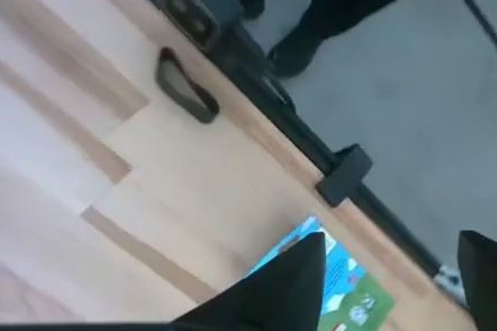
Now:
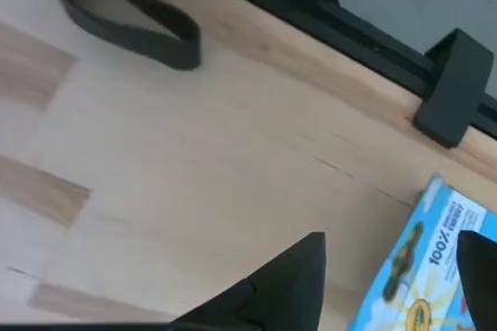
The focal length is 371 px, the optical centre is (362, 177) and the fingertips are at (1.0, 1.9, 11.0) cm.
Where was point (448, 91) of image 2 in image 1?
[340, 175]
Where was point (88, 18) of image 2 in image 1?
[165, 84]
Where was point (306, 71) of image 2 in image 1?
[264, 141]
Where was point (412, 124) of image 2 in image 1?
[315, 187]
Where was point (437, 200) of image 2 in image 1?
[310, 228]
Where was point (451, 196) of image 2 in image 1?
[320, 229]
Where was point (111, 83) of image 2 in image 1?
[164, 119]
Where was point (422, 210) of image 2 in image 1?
[300, 230]
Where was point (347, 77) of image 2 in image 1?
[286, 151]
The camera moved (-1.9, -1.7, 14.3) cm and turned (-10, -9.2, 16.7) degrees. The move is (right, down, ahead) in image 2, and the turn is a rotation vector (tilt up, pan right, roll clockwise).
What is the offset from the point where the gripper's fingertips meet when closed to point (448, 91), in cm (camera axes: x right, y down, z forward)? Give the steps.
Match in image 1: (340, 175)
Lens distortion: small
With the camera's turn undone = (340, 175) rotated by (10, 9.2, -16.7) degrees = (390, 108)
Shift in x = 390 - 448 = -58 px
Pixels from centre = 390 - 362 = 28 px
Depth = (focal length * move right - pixels from centre * move ahead) / shift = (371 * (-1.9) - 28 * 14.3) / (-58) = (-704.9 - 400.4) / (-58) = -1105.3 / (-58) = 19.1 cm
Right of the camera = (x - centre x) * depth / focal length = (448 - 362) * 19.1 / 371 = 4.4 cm
Down from the camera = (y - centre y) * depth / focal length = (91 - 177) * 19.1 / 371 = -4.4 cm
From the fingertips = (right, down, depth) - fingertips = (4.4, -4.4, 19.1) - (1.0, 1.9, 11.0) = (3.4, -6.3, 8.1) cm
Would the fingertips close on that exact spot? no
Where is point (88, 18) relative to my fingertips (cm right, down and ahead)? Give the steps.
Match in image 1: (165, 84)
Lens distortion: small
With the camera's turn undone = (165, 84) rotated by (10, 9.2, -16.7) degrees = (202, 74)
Shift in x = 202 - 88 = 114 px
Pixels from centre = 202 - 362 = -160 px
Depth = (focal length * move right - pixels from centre * move ahead) / shift = (371 * (-1.9) - (-160) * 14.3) / 114 = (-704.9 - (-2288)) / 114 = 1583.1 / 114 = 13.9 cm
Right of the camera ≈ -10.5 cm
Down from the camera ≈ -6.1 cm
From the fingertips = (right, down, depth) - fingertips = (-10.5, -6.1, 13.9) - (1.0, 1.9, 11.0) = (-11.5, -8.0, 2.9) cm
Would the fingertips close on that exact spot? no
